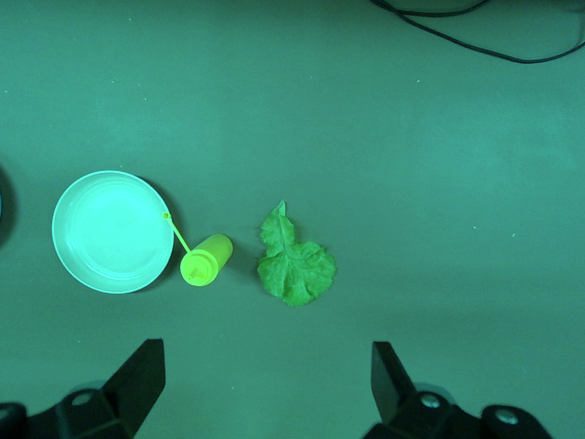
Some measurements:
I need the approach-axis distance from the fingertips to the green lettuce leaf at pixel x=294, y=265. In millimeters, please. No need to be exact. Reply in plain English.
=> It's 396 millimetres.
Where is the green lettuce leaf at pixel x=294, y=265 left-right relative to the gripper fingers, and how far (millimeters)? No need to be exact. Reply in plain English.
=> Best guess: 15 millimetres right.
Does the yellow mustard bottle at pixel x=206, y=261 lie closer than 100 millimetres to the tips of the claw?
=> No.
